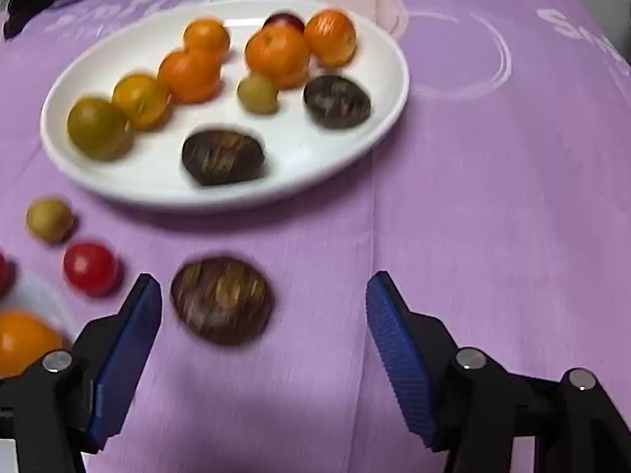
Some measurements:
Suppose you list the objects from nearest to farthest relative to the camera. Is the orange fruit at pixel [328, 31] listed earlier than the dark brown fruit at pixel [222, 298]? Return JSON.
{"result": "no"}

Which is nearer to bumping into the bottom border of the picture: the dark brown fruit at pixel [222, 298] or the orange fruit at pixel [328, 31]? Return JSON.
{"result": "the dark brown fruit"}

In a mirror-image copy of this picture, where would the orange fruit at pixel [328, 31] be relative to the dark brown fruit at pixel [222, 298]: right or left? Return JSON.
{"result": "left"}

